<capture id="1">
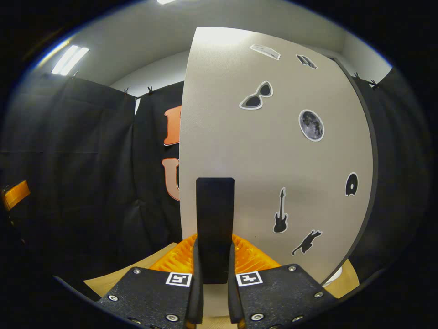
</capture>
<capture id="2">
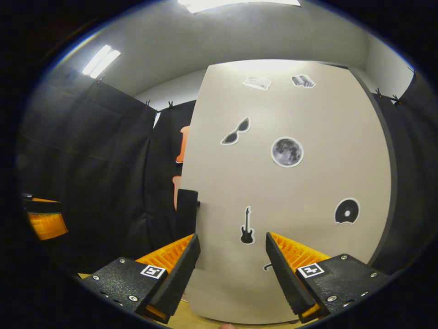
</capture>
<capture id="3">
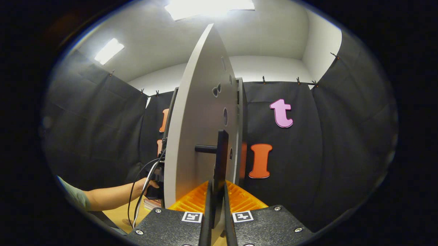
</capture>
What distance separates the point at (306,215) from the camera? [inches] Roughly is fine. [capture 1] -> Looks like 6 inches.
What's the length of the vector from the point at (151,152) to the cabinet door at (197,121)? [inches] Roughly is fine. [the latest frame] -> Just about 50 inches.
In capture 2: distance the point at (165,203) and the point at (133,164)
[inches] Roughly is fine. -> approx 16 inches
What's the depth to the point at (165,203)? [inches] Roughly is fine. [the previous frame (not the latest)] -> 36 inches, roughly.
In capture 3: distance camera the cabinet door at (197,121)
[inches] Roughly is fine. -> It's roughly 6 inches from the lens.
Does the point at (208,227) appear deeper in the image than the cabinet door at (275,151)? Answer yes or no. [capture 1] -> no
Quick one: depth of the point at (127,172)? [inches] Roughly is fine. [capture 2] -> About 37 inches from the camera.
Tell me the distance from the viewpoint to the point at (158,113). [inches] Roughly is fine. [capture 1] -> About 42 inches from the camera.
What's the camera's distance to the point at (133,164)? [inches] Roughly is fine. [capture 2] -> About 38 inches.
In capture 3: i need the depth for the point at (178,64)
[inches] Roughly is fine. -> Its depth is about 102 inches.
